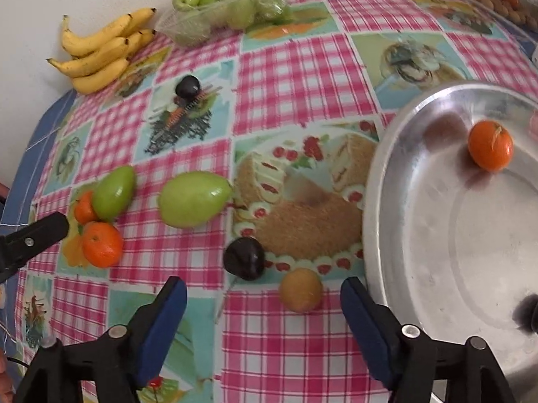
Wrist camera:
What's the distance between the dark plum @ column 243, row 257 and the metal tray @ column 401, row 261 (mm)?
approximately 95 millimetres
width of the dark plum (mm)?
approximately 27 millimetres
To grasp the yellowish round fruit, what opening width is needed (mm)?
approximately 25 millimetres
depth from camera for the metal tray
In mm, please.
approximately 133 millimetres
